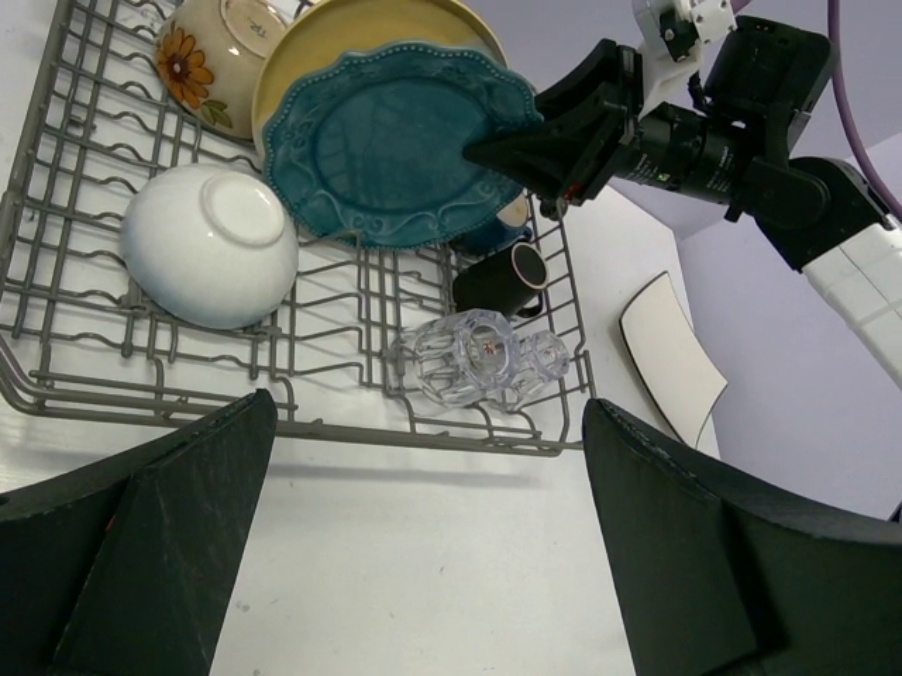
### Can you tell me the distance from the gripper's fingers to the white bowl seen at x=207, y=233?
25.3 centimetres

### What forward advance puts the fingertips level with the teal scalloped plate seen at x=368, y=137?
28.5 centimetres

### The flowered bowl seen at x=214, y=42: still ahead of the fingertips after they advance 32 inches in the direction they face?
no

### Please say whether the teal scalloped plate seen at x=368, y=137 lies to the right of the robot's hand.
no

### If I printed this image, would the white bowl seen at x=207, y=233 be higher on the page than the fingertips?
yes

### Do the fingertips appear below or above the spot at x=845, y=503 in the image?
above

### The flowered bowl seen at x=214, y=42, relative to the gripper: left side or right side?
left

